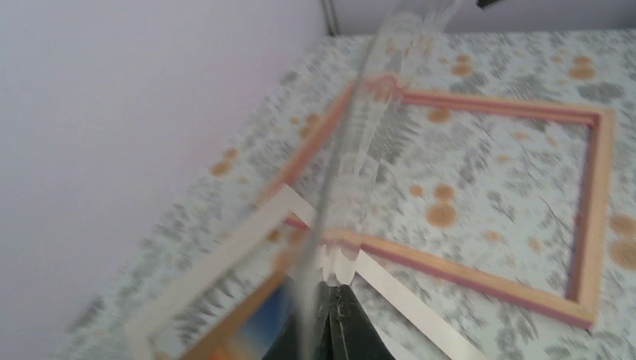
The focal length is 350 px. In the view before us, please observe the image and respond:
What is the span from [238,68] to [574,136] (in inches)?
23.42

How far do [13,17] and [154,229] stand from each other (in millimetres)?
342

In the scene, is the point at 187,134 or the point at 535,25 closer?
the point at 187,134

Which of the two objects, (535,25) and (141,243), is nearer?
(141,243)

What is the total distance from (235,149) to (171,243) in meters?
0.220

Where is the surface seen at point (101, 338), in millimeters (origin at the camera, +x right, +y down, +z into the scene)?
(-297, 218, 471)

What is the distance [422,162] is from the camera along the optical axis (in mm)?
539

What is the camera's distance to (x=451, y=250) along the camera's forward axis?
0.429 meters

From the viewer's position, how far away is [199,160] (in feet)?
2.148

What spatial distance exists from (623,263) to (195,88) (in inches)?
25.69

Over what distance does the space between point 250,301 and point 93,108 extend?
33.5 centimetres

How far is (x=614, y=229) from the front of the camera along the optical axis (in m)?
0.395

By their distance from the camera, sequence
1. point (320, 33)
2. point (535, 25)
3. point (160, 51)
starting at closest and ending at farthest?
1. point (160, 51)
2. point (535, 25)
3. point (320, 33)

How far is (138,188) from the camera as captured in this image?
552mm

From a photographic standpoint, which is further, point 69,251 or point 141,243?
point 141,243

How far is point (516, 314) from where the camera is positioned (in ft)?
1.187

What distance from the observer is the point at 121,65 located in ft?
1.605

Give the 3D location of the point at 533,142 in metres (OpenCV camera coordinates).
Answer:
(0.322, -0.056, 0.510)

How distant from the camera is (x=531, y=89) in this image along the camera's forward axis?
58.9cm

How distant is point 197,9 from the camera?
583 mm

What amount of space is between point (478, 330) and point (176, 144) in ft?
1.732

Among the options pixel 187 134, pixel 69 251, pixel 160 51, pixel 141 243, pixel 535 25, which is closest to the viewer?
pixel 69 251

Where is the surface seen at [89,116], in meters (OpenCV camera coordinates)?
(-0.309, -0.085, 0.466)
